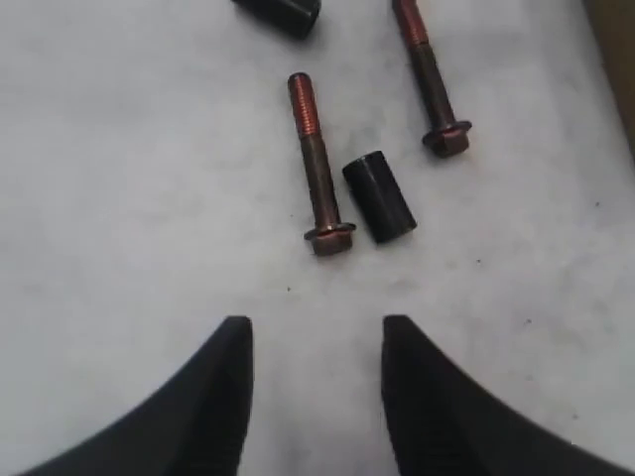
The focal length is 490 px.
How far apart, point to point, are point column 276, row 99 and the loose bolts at pixel column 317, row 164 in cm? Just the number. -> 3.5
Give the depth of the loose bolts at pixel column 317, row 164 relative to the camera. In cm, please. Just the number. -> 19.0
Between point column 450, row 198 and point column 28, row 170, what's the distance in cm? Just the number. -> 16.8
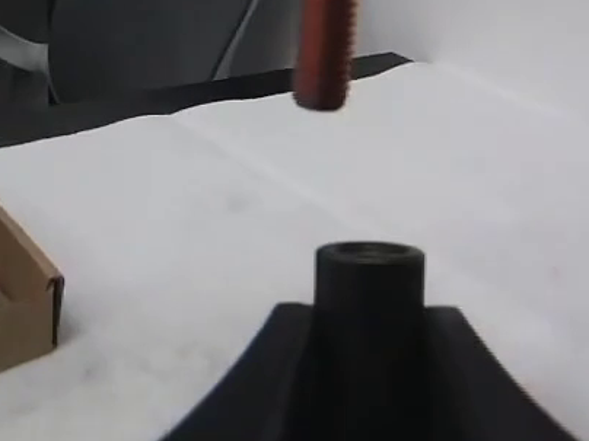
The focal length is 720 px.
How far apart, point to point, are the stiff sleeve at pixel column 371, row 285 and point column 557, row 133 in cm? Just the number. -> 69.6
Give the depth of point column 229, row 384 relative to the camera. In cm, please. Just the number. -> 9.1
Between point column 289, row 384 and point column 452, row 104, what's the distance in cm? Just the number. -> 72.1
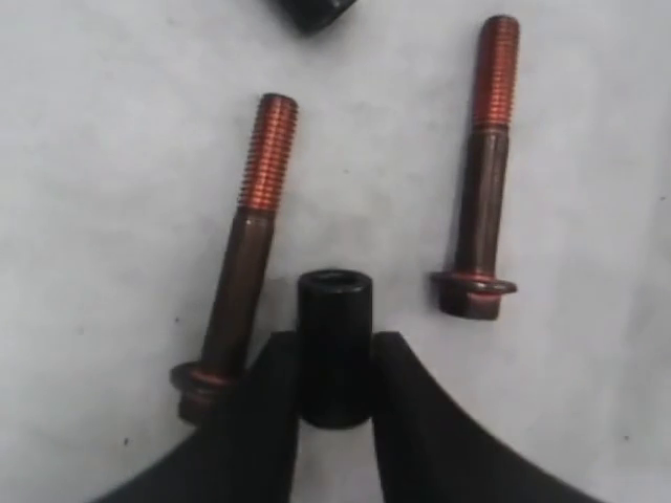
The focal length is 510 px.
How far apart, point to point, are point column 517, row 99 and the short black sleeve at pixel column 336, row 314 in cm? Just the number. -> 7.9
Give the depth of the short black sleeve at pixel column 336, row 314 relative to the camera. In cm, please. Just the number. -> 10.4
Between the reddish bolt at pixel column 239, row 263 and point column 127, row 27, what's the distance in cm? Just the number. -> 5.7
